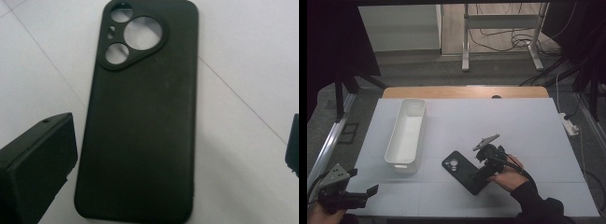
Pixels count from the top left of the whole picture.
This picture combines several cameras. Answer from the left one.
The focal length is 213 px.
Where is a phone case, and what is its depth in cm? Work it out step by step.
Position in the image: (145, 114)
Endpoints: (89, 105), (195, 115)
Apparent size = √((195 - 89)² + (115 - 105)²) = 106 px
Actual size ≈ 7.6 cm
Distance = focal length × actual size / apparent size = 213 × 7.6 / 106 = 15.3 cm
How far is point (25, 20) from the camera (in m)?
0.185
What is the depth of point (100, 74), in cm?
15.9
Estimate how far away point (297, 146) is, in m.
0.079
